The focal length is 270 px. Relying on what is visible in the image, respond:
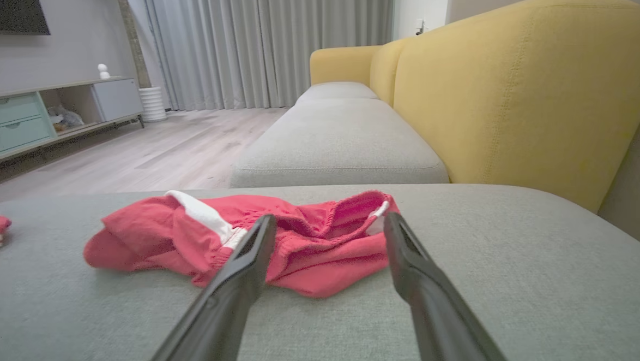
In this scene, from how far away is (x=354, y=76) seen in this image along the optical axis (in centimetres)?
276.5

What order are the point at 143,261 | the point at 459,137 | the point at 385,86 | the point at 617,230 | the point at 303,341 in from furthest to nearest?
the point at 385,86 > the point at 459,137 > the point at 617,230 > the point at 143,261 > the point at 303,341

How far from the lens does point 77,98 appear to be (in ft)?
7.50

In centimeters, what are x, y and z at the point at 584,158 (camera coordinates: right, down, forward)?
(53.2, -4.5, 51.4)

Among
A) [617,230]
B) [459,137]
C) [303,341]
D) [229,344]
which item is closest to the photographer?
[229,344]

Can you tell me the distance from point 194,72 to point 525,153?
395.9 cm

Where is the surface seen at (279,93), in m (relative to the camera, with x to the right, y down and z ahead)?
(-0.538, -1.148, 3.680)

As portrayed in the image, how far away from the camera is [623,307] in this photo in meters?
0.20

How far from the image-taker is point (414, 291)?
7.3 cm

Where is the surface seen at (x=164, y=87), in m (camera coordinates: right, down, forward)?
(-2.080, -1.241, 3.714)

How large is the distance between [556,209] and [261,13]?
147.83 inches

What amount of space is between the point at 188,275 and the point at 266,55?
3704 mm

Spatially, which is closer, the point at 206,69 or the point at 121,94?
the point at 121,94

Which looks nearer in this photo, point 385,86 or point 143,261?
point 143,261

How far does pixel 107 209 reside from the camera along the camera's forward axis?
1.326 ft

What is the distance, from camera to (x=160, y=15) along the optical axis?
11.203 ft

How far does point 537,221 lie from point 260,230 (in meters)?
0.39

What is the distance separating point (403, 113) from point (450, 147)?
2.015 ft

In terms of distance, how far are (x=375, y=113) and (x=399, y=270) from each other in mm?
1085

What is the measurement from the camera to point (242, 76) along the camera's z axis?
362.2 cm

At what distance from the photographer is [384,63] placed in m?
1.79

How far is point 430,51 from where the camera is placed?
0.93 metres

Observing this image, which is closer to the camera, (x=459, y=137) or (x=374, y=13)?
(x=459, y=137)
